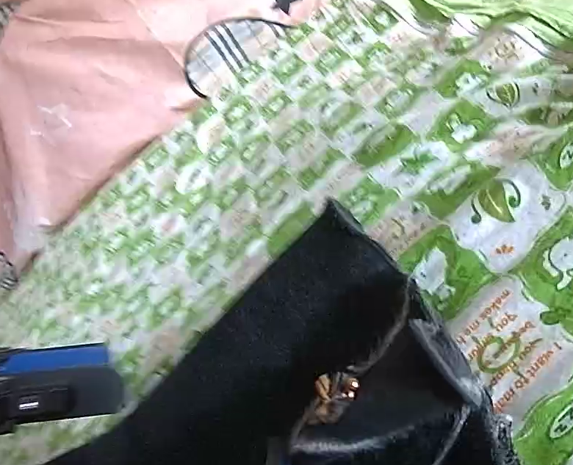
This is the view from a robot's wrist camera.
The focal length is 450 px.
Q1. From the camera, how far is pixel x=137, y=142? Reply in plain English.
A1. The camera is separated from pixel x=137, y=142 by 59.5 cm.

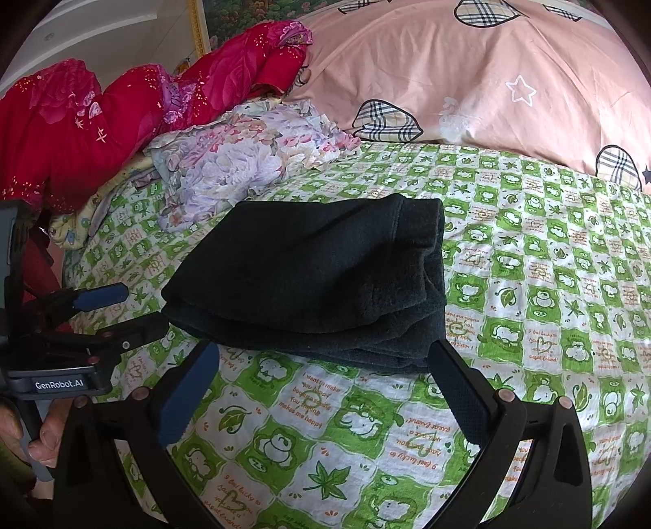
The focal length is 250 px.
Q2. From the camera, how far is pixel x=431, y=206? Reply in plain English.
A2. The camera is separated from pixel x=431, y=206 by 16.3 cm.

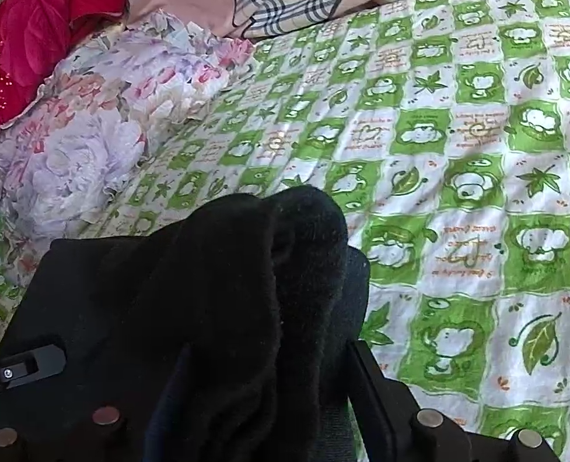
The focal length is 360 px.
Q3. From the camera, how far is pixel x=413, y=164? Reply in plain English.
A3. The camera is separated from pixel x=413, y=164 by 21.2 cm.

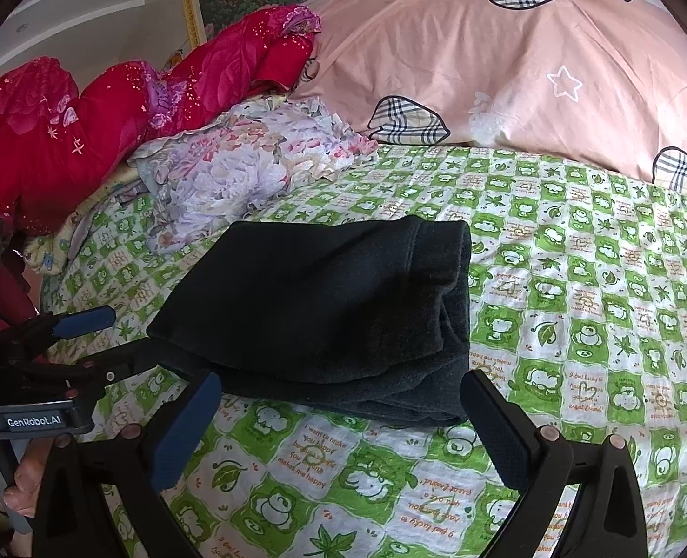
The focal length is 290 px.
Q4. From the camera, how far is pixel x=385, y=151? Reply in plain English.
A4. The camera is separated from pixel x=385, y=151 by 51.2 cm.

